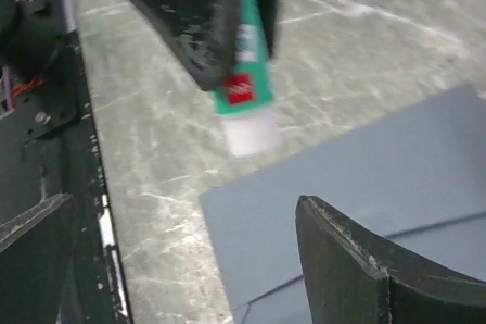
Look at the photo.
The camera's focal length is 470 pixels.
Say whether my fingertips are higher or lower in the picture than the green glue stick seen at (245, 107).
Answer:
The fingertips are lower in the picture.
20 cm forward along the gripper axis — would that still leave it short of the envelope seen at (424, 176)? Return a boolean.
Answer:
False
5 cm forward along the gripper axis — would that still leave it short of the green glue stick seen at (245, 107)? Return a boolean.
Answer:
False
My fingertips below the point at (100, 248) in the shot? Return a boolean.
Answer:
False.
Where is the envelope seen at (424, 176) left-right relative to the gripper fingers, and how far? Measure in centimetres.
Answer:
It's 15.8 cm to the right.
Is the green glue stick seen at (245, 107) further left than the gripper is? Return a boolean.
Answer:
False
